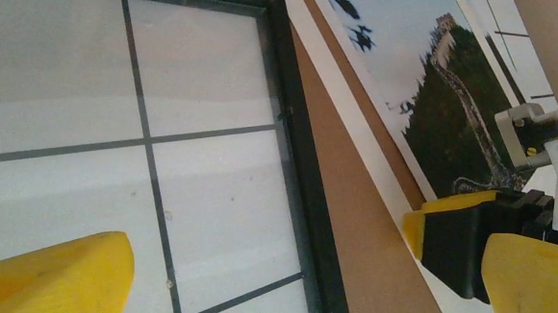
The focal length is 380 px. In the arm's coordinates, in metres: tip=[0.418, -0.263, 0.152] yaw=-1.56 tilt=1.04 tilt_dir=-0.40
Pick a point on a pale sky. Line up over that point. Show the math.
Pale sky: pixel (401, 12)
Where the gripper would land: (154, 273)
Gap right in the picture ≈ 0.211 m
Gap up in the picture ≈ 0.266 m
Picture right, in the arm's axes = (cos(yaw), sin(yaw)) = (cos(-1.56), sin(-1.56)) = (0.011, -1.000)
Picture up, in the arm's axes = (-sin(yaw), cos(yaw)) = (1.000, 0.011)
Move = gap right × picture right + gap up × picture up = 0.211 × (0.011, -1.000) + 0.266 × (1.000, 0.011) = (0.268, -0.208) m
Goal = tip + move = (0.418, -0.263) + (0.268, -0.208) = (0.686, -0.471) m
Length of the move = √(0.268² + (-0.208)²) = 0.339 m
Lined up before moving (within 0.02 m)? 0.339 ≥ 0.02, so no
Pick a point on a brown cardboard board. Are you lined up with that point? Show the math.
Brown cardboard board: pixel (393, 305)
Where the gripper would land: (154, 273)
Gap right in the picture ≈ 0.170 m
Gap up in the picture ≈ -0.016 m
Picture right, in the arm's axes = (cos(yaw), sin(yaw)) = (cos(-1.56), sin(-1.56)) = (0.011, -1.000)
Picture up, in the arm's axes = (-sin(yaw), cos(yaw)) = (1.000, 0.011)
Move = gap right × picture right + gap up × picture up = 0.170 × (0.011, -1.000) + (-0.016) × (1.000, 0.011) = (-0.014, -0.170) m
Goal = tip + move = (0.418, -0.263) + (-0.014, -0.170) = (0.404, -0.433) m
Length of the move = √((-0.014)² + (-0.170)²) = 0.171 m
Lined up (within 0.02 m)? 0.171 ≥ 0.02, so no
